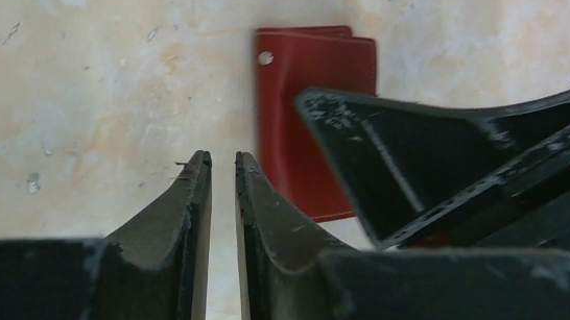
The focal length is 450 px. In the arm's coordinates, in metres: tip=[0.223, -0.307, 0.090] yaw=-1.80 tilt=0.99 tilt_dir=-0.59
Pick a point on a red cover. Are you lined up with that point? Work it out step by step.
Red cover: pixel (321, 58)
Where the gripper would land if lowered straight down: (147, 149)
Gap right in the image ≈ 0.091 m
Gap up in the image ≈ 0.048 m
Image right, in the arm's axes = (cos(yaw), sin(yaw)) = (cos(-1.80), sin(-1.80)) = (-0.227, -0.974)
Image up, in the arm's axes = (-sin(yaw), cos(yaw)) = (0.974, -0.227)
Move = gap right × image right + gap up × image up = 0.091 × (-0.227, -0.974) + 0.048 × (0.974, -0.227) = (0.026, -0.100) m
New position = tip + move = (0.223, -0.307) + (0.026, -0.100) = (0.249, -0.407) m
Length of the move = √(0.026² + (-0.100)²) = 0.103 m
Lined up (within 0.02 m)? 0.103 ≥ 0.02, so no
